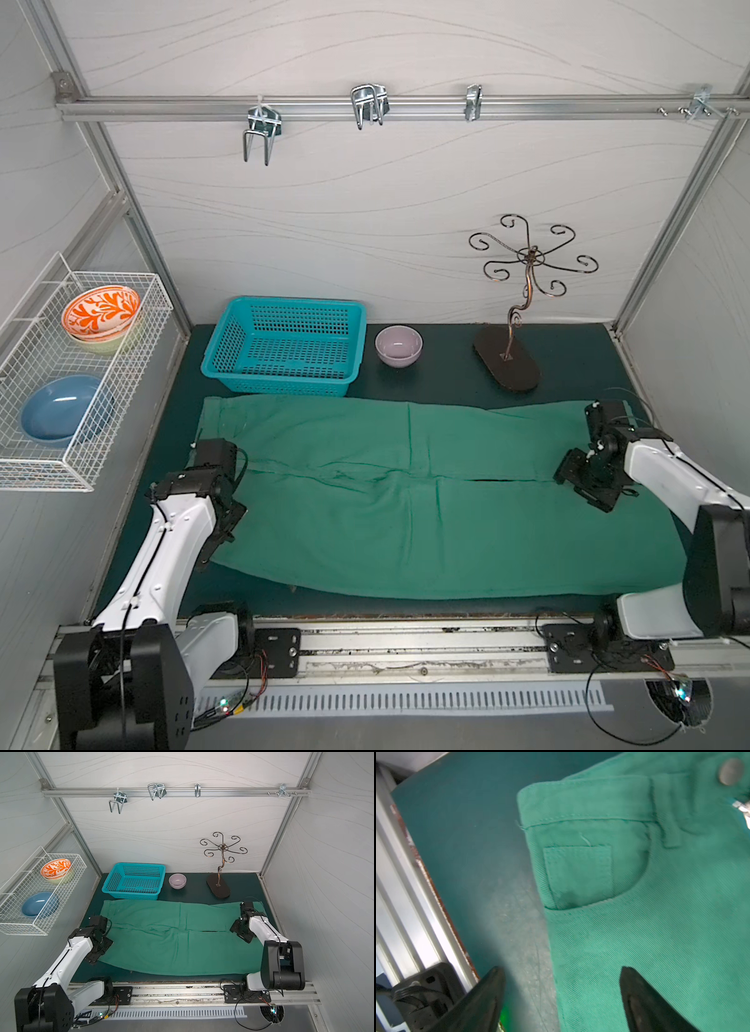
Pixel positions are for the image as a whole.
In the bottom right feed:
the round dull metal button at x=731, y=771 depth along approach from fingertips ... 7.8cm
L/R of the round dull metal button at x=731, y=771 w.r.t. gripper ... right
